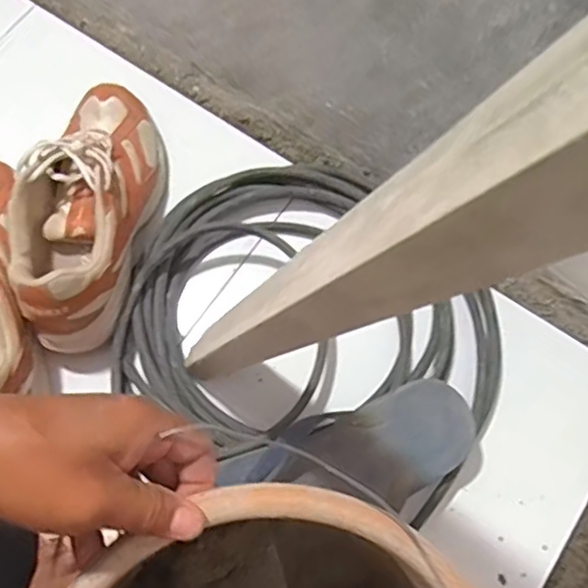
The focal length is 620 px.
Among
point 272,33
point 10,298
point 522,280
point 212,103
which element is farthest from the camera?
point 212,103

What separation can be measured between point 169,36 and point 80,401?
0.532 m

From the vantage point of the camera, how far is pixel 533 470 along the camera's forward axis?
1.919 ft

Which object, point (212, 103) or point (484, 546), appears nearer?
point (484, 546)

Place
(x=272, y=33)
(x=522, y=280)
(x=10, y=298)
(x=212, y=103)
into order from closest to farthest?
(x=10, y=298), (x=272, y=33), (x=522, y=280), (x=212, y=103)

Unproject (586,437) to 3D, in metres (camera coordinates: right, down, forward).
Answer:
(0.279, 0.137, 0.594)

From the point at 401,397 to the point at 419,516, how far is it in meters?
0.107

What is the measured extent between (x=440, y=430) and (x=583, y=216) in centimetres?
44.7

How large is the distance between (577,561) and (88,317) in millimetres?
492

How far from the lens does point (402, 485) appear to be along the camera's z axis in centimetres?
54.2

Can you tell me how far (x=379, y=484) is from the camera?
54.3cm

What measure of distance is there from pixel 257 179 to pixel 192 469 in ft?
1.208

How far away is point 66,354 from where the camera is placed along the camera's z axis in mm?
592

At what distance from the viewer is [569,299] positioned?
0.642 m

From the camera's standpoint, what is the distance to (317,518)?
1.136 feet

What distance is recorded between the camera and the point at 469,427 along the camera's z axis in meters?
0.545

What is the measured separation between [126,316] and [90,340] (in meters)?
0.040

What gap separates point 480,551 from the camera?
56.2 centimetres

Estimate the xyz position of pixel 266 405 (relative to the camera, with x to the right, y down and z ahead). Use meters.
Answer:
(-0.026, 0.108, 0.604)

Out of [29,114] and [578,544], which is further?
[29,114]

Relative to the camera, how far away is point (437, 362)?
23.60 inches

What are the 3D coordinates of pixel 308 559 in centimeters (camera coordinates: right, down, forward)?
(1.2, 21.9, 51.4)

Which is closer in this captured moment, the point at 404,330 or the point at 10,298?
the point at 10,298
